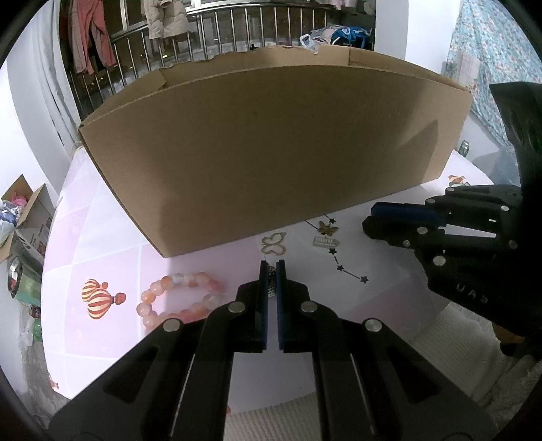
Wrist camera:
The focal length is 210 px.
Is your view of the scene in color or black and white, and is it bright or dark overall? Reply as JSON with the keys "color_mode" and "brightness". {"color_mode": "color", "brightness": "bright"}
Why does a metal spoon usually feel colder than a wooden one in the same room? Metal conducts heat away from your hand faster than wood does.
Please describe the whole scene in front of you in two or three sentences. A large brown box-like object stands across a white tabletop, with a beaded loop and several small metal charms lying in front of it. Black gripper parts reach in from the bottom and right of the view. Behind the table there are metal bars with clothes or fabric hanging near them.
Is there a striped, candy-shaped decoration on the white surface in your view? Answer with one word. Yes
How far back from the lens is the point at (271, 153)? (Unit: centimetres) 10.3 centimetres
